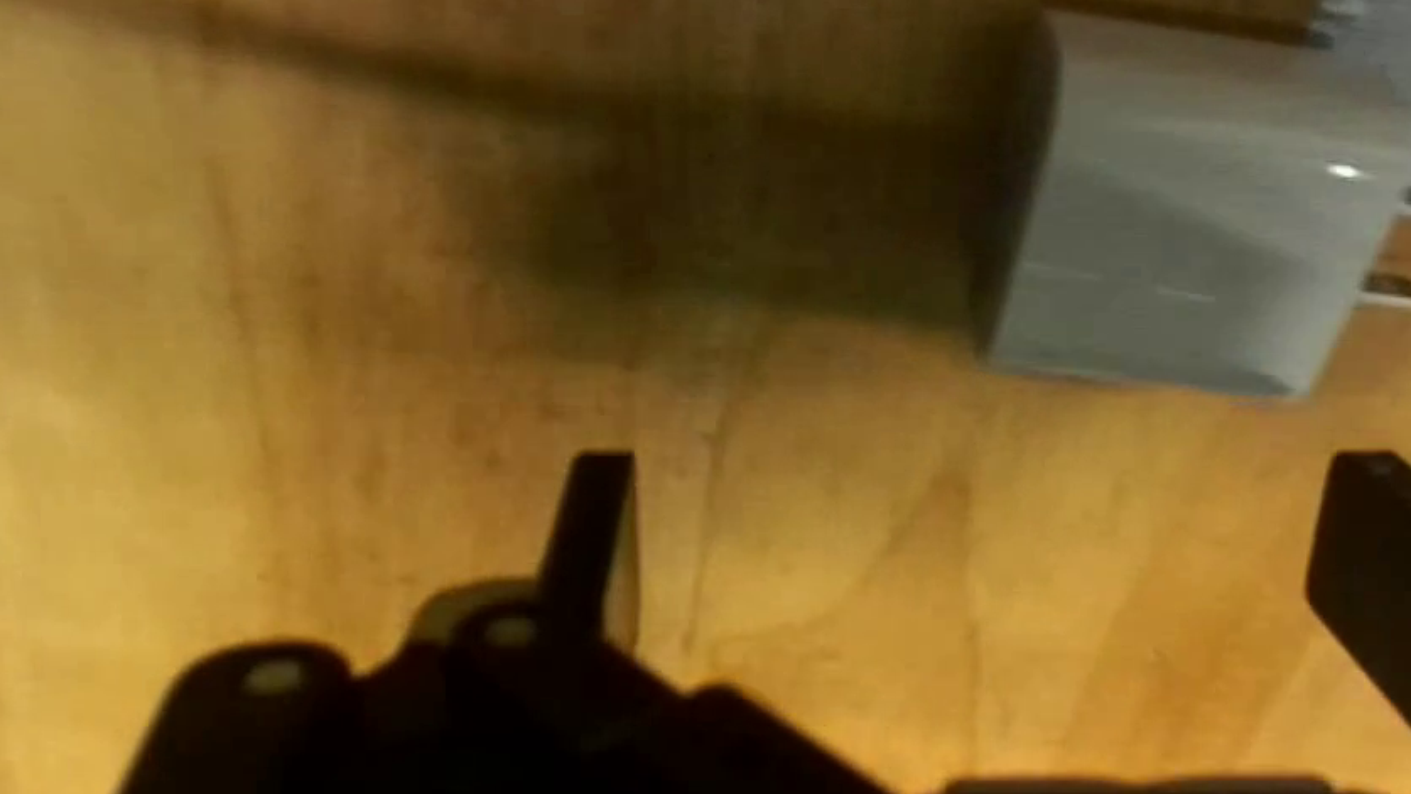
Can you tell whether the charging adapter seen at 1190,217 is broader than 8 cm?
No
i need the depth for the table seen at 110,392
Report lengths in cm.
Roughly 20.3 cm.
